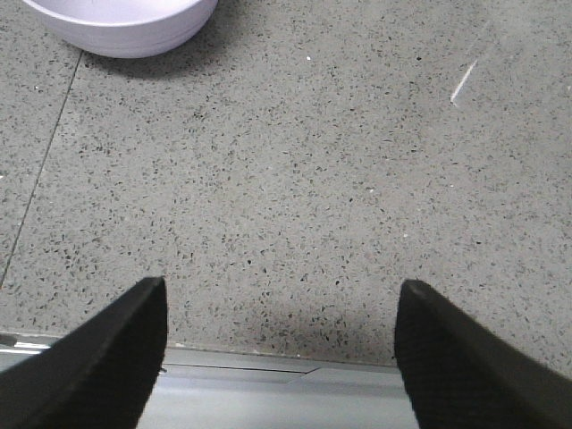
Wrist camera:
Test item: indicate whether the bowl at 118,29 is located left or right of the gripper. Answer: Left, no doubt.
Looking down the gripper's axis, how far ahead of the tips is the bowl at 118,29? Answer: Around 16.4 cm forward.
